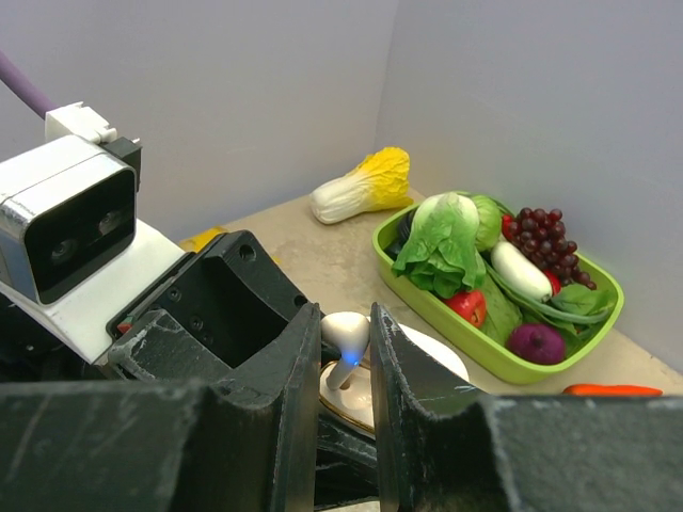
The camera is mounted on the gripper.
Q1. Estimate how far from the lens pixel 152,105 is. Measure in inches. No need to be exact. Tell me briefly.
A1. Pixel 152,105 sits 24 in from the camera.

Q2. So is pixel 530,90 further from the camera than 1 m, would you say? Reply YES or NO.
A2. NO

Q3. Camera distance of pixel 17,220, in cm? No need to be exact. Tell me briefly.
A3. In this image, the depth of pixel 17,220 is roughly 11 cm.

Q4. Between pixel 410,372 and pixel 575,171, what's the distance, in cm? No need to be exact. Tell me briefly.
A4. The direct distance between pixel 410,372 and pixel 575,171 works out to 68 cm.

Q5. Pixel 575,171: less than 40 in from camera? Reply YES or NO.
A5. YES

